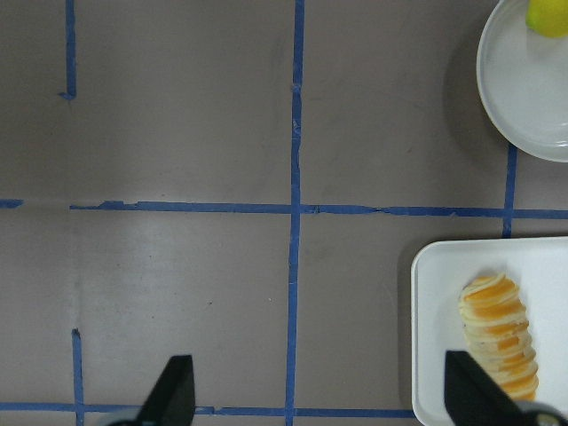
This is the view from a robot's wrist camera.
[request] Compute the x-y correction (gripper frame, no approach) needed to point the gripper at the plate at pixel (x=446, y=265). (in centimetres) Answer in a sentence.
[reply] The alignment correction needed for the plate at pixel (x=446, y=265) in the gripper's frame is 16.9 centimeters right and 3.5 centimeters down.
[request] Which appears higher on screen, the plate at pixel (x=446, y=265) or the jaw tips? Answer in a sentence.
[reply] In the picture, the plate at pixel (x=446, y=265) appears higher than the jaw tips.
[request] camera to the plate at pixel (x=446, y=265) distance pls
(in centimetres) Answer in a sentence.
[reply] The plate at pixel (x=446, y=265) lies at roughly 46.5 centimeters from the camera.
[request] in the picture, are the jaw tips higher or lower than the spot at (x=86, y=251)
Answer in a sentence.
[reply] The jaw tips are lower in the picture.
